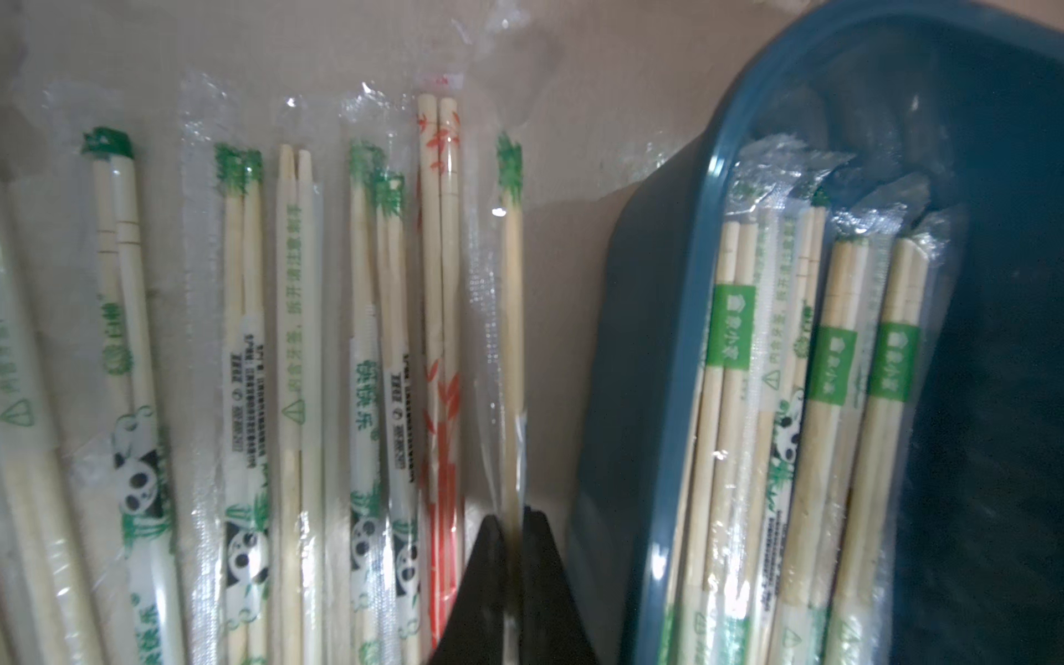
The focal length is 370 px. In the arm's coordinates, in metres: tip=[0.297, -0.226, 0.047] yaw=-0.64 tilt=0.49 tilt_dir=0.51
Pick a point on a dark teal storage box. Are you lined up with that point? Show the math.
Dark teal storage box: pixel (921, 84)
Going straight down, the gripper lands at: (518, 534)
Offset right in the picture ≈ 0.094 m
Offset up in the picture ≈ 0.103 m
Picture right, in the arm's axes = (cos(yaw), sin(yaw)) = (cos(-0.64), sin(-0.64)) = (0.802, -0.597)
Picture up, in the arm's axes = (-sin(yaw), cos(yaw)) = (0.597, 0.802)
Move = offset right · picture right + offset up · picture up = 0.094 · (0.802, -0.597) + 0.103 · (0.597, 0.802) = (0.137, 0.026) m
Goal = tip + move = (0.297, -0.226) + (0.137, 0.026) = (0.434, -0.200) m
Distance to move = √(0.137² + 0.026²) = 0.139 m
Lined up (within 0.02 m)? 0.139 ≥ 0.02, so no
